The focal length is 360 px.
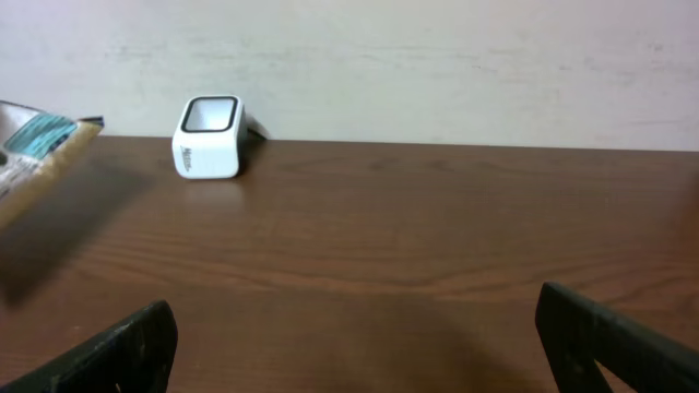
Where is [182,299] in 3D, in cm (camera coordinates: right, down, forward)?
(-14.6, 9.3, 31.5)

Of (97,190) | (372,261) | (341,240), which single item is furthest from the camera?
(97,190)

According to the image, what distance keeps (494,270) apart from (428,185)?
167 mm

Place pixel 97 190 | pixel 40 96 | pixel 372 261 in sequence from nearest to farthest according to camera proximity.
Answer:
pixel 372 261, pixel 97 190, pixel 40 96

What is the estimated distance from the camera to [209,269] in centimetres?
34.7

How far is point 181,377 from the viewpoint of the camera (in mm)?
253

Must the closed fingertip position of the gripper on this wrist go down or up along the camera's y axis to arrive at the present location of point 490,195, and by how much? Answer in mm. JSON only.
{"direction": "up", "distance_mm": 34}

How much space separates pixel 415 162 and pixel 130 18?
488 millimetres

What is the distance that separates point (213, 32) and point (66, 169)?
12.13 inches

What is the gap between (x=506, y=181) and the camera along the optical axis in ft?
1.608

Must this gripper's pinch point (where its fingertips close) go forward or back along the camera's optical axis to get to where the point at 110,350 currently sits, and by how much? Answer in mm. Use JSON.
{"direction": "back", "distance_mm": 27}

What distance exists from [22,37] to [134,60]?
0.598ft

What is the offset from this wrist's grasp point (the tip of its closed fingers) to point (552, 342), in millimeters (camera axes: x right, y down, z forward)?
(49, 0, -11)

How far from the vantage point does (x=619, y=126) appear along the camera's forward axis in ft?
1.812

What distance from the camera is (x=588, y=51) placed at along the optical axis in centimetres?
50.3

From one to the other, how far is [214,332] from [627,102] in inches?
25.20

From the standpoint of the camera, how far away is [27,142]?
1.085ft

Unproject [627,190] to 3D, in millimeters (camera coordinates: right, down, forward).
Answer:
(376, -6, 469)

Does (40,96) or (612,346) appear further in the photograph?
(40,96)

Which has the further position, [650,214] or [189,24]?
[189,24]

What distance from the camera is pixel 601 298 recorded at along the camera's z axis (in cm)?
31.1

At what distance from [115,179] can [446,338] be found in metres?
0.485

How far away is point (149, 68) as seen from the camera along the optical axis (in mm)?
574

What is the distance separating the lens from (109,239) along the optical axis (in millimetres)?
387

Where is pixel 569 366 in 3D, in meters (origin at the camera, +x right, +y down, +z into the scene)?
(0.052, 0.040, 0.082)

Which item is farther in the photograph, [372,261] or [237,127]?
[237,127]

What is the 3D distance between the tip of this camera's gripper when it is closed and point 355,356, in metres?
0.193
